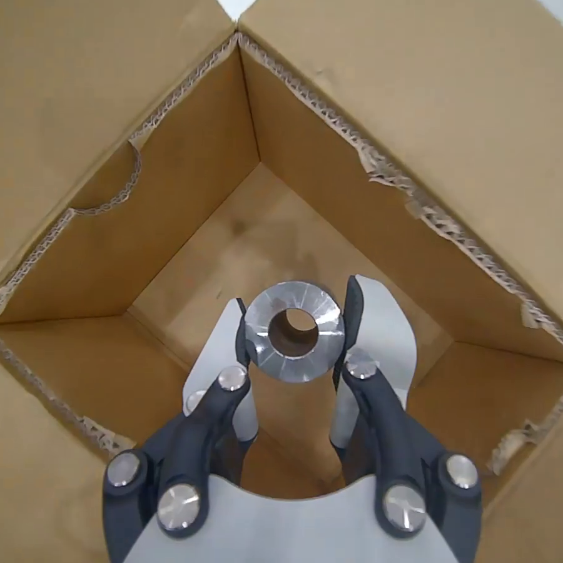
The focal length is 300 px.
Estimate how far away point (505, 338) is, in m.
0.23
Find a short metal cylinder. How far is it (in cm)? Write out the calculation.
Location: (288, 353)
Edges: (292, 281), (297, 382)
Span in pixels = √((297 - 292)² + (382 - 281)²) = 101 px
Real span ≈ 3.5 cm
Distance from the camera = focal length · real span / span in pixels = 300 · 3.5 / 101 = 10.4 cm
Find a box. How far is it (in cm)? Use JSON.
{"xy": [127, 160], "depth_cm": 17.5}
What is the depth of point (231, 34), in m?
0.17
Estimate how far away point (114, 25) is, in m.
0.14
